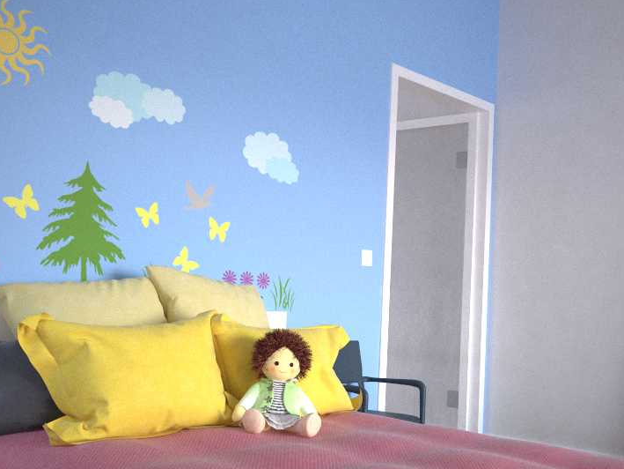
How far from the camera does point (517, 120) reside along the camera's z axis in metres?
4.80

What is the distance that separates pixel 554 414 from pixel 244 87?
103 inches

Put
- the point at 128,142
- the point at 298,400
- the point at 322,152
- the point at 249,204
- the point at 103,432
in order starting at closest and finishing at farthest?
the point at 103,432 → the point at 298,400 → the point at 128,142 → the point at 249,204 → the point at 322,152

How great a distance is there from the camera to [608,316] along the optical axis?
4.28m

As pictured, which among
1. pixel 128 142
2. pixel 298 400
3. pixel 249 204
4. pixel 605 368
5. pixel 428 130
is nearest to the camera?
pixel 298 400

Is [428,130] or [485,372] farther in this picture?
[428,130]

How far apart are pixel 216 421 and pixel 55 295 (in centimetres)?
67

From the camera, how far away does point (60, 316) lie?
2.47 metres

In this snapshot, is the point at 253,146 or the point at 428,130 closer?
the point at 253,146

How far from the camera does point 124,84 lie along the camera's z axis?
2.98 meters

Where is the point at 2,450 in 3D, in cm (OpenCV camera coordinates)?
(-82, 58, 209)

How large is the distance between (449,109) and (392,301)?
4.35ft

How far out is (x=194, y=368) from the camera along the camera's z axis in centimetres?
233

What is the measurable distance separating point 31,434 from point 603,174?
3392mm

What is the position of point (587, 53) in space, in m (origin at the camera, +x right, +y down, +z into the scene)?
(1.60, -1.05, 4.52)

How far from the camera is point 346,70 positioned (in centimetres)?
389

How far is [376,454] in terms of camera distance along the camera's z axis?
2098 millimetres

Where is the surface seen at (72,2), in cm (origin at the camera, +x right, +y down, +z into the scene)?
(-85, -82, 284)

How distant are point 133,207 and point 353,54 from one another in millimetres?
1517

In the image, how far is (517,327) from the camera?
4.66 metres

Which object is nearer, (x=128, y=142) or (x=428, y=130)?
(x=128, y=142)

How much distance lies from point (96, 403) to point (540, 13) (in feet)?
12.3

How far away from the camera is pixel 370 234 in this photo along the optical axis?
4.00 metres
